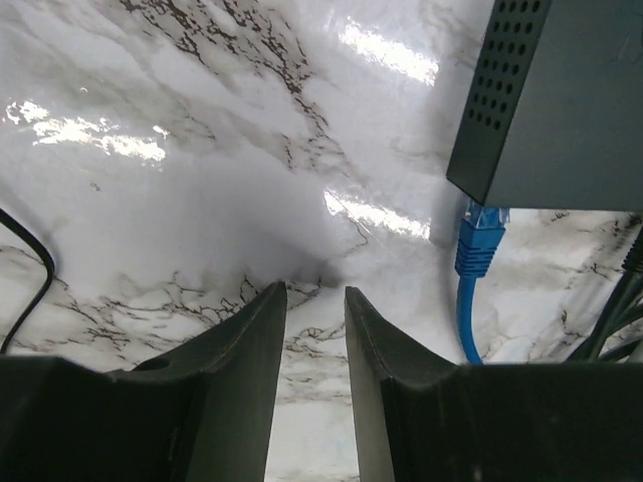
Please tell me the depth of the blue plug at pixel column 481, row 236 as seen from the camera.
138 millimetres, roughly.
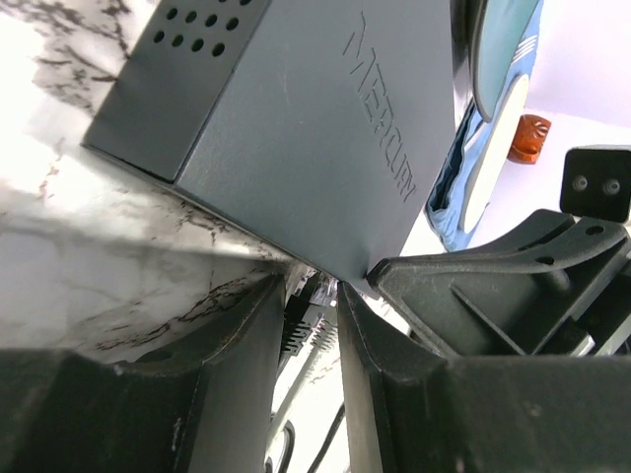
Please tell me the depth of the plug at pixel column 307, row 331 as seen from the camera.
167 millimetres, roughly.
